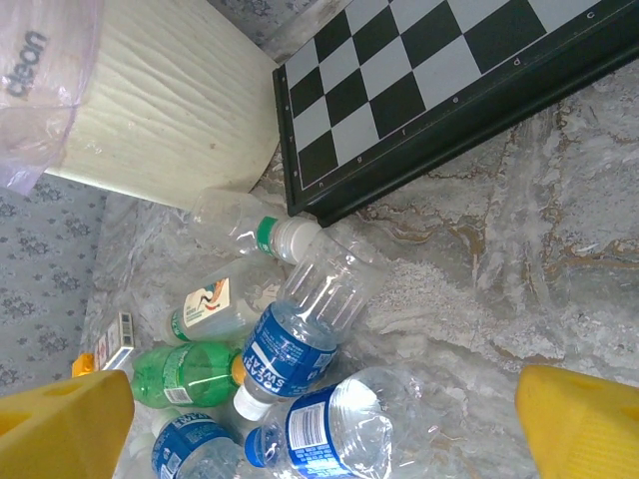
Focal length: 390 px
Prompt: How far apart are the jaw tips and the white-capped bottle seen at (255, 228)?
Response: 10.5in

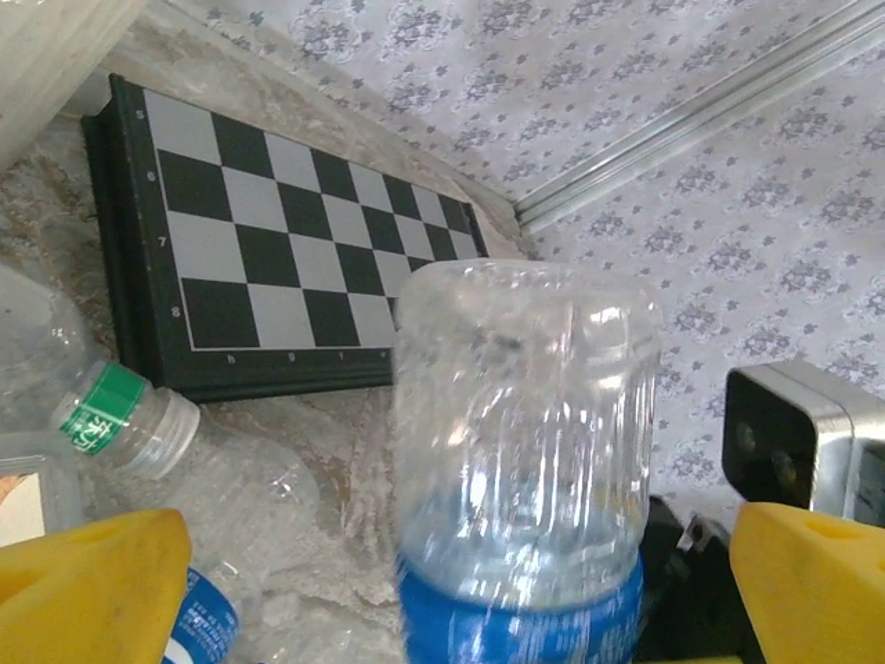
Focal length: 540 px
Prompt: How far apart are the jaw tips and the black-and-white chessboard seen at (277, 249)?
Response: 11.2in

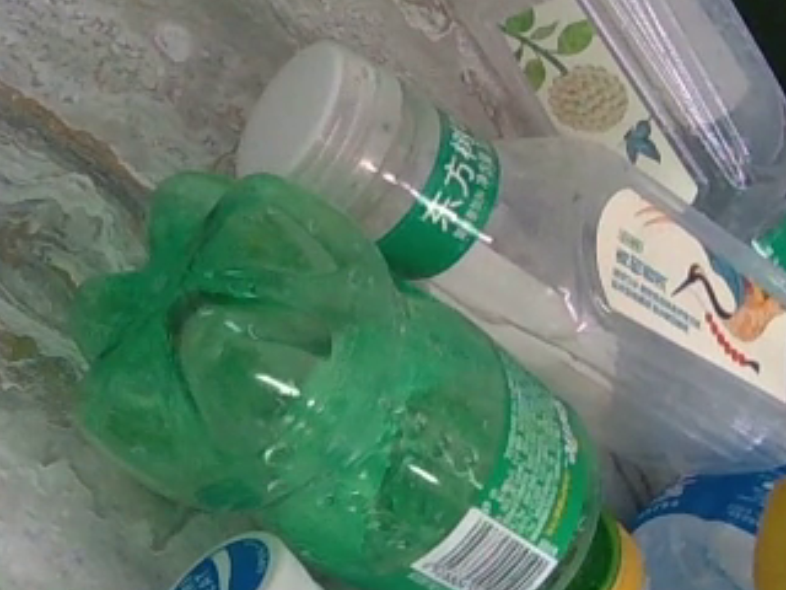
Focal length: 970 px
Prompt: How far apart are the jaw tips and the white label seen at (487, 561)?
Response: 4.3in

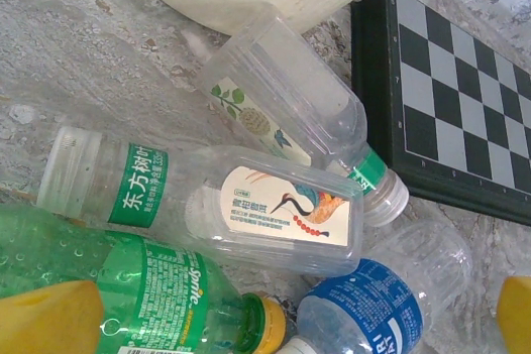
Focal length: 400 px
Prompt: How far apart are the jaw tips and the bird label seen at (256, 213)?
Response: 4.0in

